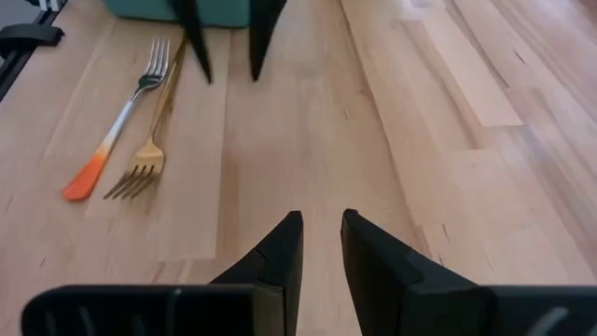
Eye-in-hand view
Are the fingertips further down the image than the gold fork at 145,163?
yes
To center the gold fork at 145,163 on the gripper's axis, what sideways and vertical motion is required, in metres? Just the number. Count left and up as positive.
0.127, -0.021
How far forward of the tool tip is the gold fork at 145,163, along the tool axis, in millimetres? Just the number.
123
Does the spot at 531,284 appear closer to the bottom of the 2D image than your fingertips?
yes
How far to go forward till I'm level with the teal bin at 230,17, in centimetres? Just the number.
26.2
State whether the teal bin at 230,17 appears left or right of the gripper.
left
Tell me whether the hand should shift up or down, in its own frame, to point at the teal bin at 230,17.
up
